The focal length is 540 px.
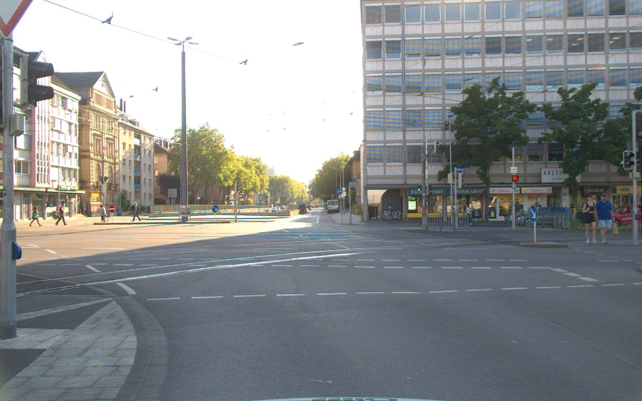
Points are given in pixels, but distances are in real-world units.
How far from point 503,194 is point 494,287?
40.8m

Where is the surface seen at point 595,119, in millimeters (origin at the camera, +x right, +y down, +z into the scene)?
(21384, -5879, 42966)

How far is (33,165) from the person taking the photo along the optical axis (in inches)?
2520

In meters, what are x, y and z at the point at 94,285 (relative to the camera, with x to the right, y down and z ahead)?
(-4.52, 1.63, 10.52)

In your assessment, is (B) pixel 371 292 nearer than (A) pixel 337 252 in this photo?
Yes

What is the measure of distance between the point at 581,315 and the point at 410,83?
144ft

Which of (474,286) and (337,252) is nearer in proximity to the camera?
(474,286)

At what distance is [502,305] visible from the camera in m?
8.46

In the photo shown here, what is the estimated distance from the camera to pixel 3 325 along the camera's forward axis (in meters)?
6.64

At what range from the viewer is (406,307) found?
8.18 metres

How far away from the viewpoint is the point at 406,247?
1882 cm

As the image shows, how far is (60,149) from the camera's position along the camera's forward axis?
67113 millimetres

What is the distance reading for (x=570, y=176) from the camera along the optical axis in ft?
143

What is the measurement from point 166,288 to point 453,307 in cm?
516

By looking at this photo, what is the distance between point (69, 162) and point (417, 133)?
49447 mm

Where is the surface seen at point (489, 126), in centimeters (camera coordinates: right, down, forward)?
(1420, -592, 4711)

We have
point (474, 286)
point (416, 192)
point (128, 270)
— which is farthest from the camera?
point (416, 192)

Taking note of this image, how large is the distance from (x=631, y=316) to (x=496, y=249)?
10.3 meters

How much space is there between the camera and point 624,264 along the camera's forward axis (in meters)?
13.5

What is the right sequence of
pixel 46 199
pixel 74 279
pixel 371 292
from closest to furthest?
pixel 371 292, pixel 74 279, pixel 46 199

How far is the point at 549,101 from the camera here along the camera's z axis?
48613 millimetres

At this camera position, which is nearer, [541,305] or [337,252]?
[541,305]

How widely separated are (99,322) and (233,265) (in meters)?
6.40
